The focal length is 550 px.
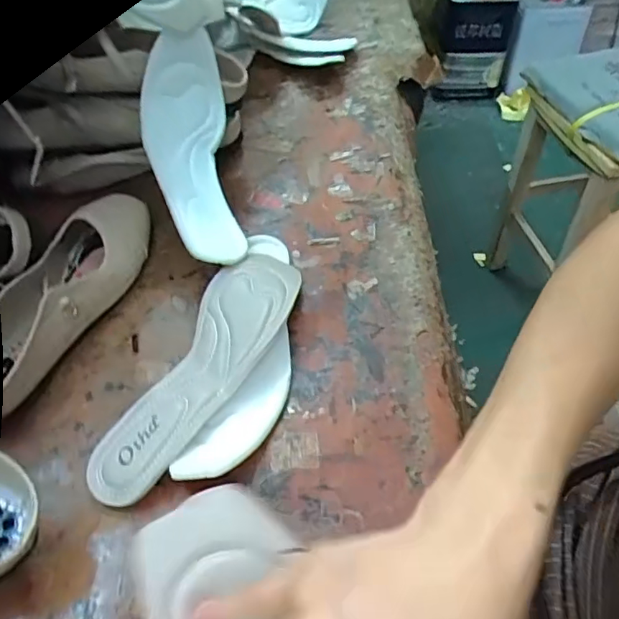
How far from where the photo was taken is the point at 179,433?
375mm

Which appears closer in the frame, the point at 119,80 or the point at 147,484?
the point at 147,484

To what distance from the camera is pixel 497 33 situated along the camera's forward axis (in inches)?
74.75

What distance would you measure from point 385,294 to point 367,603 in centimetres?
29.5

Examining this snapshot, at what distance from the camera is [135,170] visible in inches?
22.96

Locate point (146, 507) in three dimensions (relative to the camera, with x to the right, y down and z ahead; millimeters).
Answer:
(-105, 128, 353)

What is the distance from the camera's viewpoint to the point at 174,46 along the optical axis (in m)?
0.495

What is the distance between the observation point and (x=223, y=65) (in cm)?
56.7

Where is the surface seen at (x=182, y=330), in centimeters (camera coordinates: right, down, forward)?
(-10.6, 1.8, 45.7)

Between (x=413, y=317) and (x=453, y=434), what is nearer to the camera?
(x=453, y=434)

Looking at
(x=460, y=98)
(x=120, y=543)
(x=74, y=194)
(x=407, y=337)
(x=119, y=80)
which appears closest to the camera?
(x=120, y=543)

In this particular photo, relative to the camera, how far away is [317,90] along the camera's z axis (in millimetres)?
720

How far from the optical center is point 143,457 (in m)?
0.362

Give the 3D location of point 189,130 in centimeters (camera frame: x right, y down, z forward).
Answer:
(-11.5, -17.1, 52.3)

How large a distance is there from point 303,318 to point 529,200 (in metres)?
0.992

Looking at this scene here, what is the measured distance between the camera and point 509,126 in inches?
72.47

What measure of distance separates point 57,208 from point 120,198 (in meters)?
0.115

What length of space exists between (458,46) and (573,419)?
199.9cm

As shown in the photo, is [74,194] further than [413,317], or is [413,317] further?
[74,194]

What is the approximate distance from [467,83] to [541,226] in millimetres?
988

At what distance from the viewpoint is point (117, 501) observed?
1.153 feet

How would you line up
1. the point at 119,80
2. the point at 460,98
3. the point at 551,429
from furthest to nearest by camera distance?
the point at 460,98, the point at 119,80, the point at 551,429

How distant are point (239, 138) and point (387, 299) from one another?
293 millimetres
